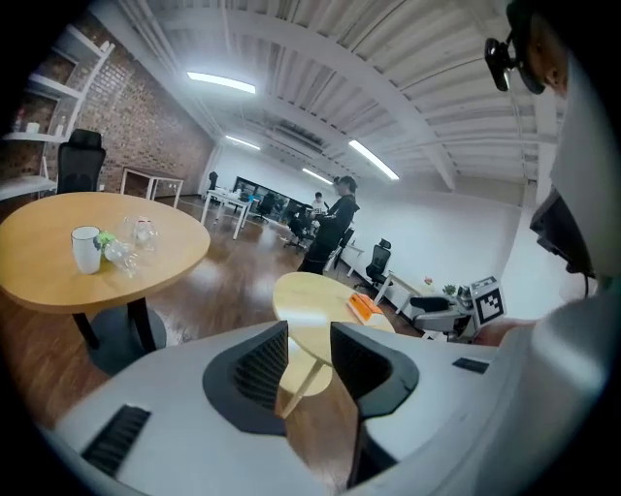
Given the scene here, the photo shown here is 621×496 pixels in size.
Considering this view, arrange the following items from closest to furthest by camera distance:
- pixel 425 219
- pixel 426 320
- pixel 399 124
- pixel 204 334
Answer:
1. pixel 426 320
2. pixel 204 334
3. pixel 399 124
4. pixel 425 219

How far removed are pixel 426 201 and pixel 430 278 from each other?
1632mm

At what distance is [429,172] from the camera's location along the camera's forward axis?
2.475m

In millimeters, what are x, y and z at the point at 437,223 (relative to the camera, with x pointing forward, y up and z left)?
(2298, 436, -2437)

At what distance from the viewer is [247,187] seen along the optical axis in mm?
4859

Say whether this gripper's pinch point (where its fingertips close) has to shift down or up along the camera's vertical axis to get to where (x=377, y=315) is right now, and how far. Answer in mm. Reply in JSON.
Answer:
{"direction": "down", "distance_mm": 233}

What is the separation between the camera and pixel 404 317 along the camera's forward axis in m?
2.406

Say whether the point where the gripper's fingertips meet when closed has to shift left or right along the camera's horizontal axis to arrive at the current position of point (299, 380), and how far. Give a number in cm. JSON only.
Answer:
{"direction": "left", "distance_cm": 6.4}

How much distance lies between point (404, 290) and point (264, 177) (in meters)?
5.369

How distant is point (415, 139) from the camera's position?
1.591 meters

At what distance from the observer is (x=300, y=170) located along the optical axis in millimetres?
4964

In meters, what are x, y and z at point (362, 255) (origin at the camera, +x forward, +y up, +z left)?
(3.993, -0.265, -1.460)

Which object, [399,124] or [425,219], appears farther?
[425,219]

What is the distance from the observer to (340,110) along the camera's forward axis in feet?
6.680

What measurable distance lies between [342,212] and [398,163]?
268.6cm

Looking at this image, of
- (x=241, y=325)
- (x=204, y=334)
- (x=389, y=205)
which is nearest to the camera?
(x=204, y=334)

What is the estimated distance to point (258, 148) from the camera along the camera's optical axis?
13.818 ft

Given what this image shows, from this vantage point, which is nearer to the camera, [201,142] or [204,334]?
[204,334]

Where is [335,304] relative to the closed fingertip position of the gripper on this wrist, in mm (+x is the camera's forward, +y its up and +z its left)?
(520, -212, -104)

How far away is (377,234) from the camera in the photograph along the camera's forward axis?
144.16 inches

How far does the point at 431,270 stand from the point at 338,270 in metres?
2.116

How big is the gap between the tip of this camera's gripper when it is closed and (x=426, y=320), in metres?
0.238

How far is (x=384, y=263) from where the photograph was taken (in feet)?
9.887

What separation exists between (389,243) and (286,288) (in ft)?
9.956

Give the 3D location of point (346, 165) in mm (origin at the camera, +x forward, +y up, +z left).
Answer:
(4307, 2606, -1171)

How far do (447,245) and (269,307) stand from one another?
300.0 centimetres

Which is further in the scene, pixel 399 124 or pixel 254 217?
pixel 254 217
